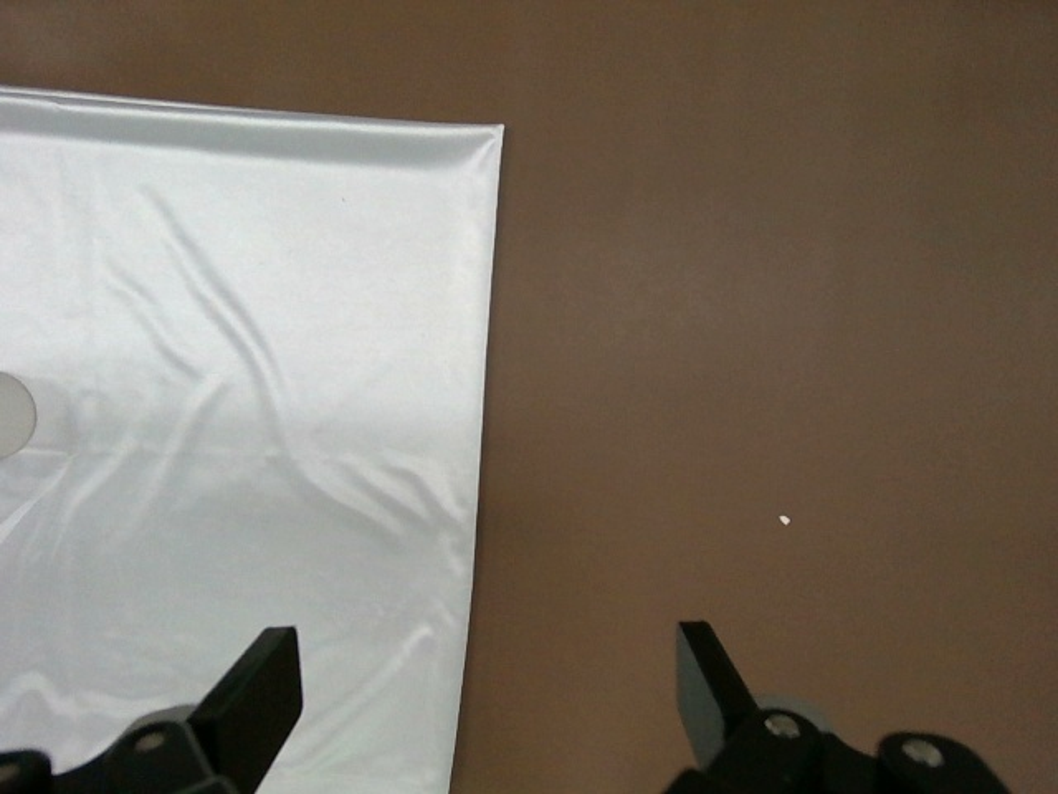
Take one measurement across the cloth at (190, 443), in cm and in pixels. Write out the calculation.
True span ≈ 45.5 cm
Endpoints: (33, 433), (480, 464)
Apparent span = √((480 − 33)² + (464 − 433)²) = 448 px
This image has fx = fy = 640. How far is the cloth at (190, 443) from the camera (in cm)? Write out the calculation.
Distance from the camera = focal length × true span / apparent span = 640 × 45.5 / 448 = 65.0 cm
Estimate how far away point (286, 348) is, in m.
0.629
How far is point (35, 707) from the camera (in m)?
0.667
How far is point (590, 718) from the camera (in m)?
0.651
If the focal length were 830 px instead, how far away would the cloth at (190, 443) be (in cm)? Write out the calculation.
Distance from the camera = focal length × true span / apparent span = 830 × 45.5 / 448 = 84.3 cm
